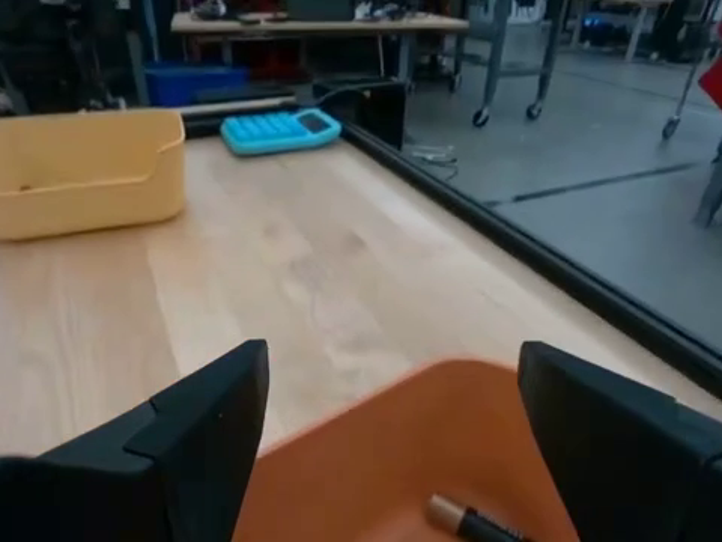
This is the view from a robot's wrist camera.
From this vantage point, how far off is the spot at (x=87, y=173)?
about 0.547 metres
From this vantage point, how far off is the spot at (x=175, y=316)?
about 0.363 metres
In this image, which is closer: the spot at (x=304, y=354) or the spot at (x=549, y=170)?
the spot at (x=304, y=354)
